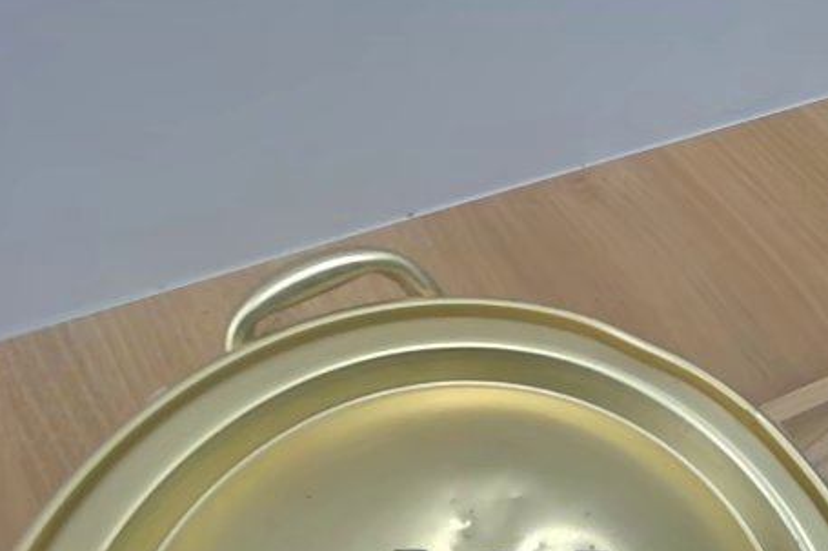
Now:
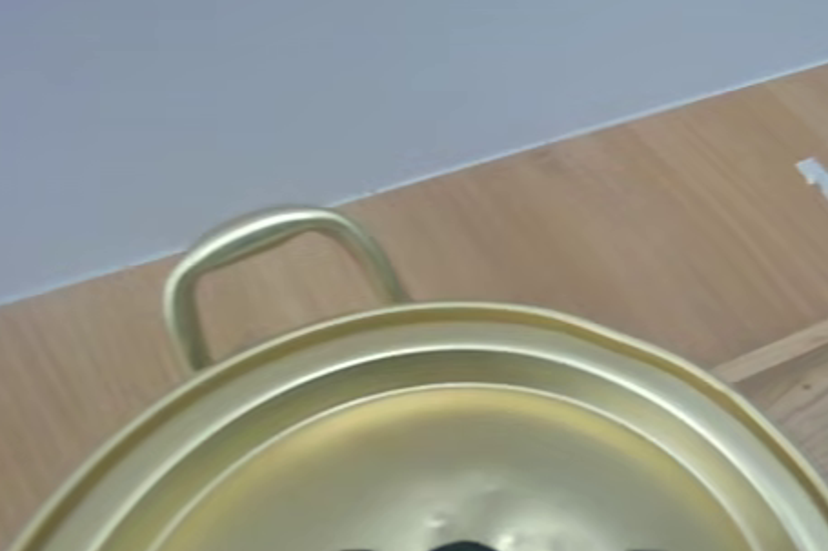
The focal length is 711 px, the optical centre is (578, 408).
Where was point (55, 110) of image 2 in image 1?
[99, 135]
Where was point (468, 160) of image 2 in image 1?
[505, 184]
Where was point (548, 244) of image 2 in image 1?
[587, 272]
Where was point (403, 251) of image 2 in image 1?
[440, 278]
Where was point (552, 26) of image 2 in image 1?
[594, 51]
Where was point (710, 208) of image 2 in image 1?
[749, 236]
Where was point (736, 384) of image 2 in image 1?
[781, 421]
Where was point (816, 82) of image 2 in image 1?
out of view
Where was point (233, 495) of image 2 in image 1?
out of view
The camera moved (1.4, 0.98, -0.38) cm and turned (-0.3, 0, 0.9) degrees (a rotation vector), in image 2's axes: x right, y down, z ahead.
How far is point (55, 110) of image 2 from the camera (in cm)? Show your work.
Match in image 1: (99, 135)
Lens distortion: too large to triangulate
Depth by eye ≈ 20.8 cm
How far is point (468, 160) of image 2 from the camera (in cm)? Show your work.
Match in image 1: (505, 184)
Lens distortion: small
With the camera's turn undone = (505, 184) rotated by (0.3, 0, -0.9) degrees = (501, 181)
Disparity in x = 501 − 468 = 33 px
Pixels from centre = 501 − 578 = -77 px
Depth = (focal length × move right − pixels from centre × move ahead) ÷ disparity = (711 × 1.4 − (-77) × (-0.38)) ÷ 33 = (995.4 − 29.26) ÷ 33 = 966.14 ÷ 33 = 29.3 cm
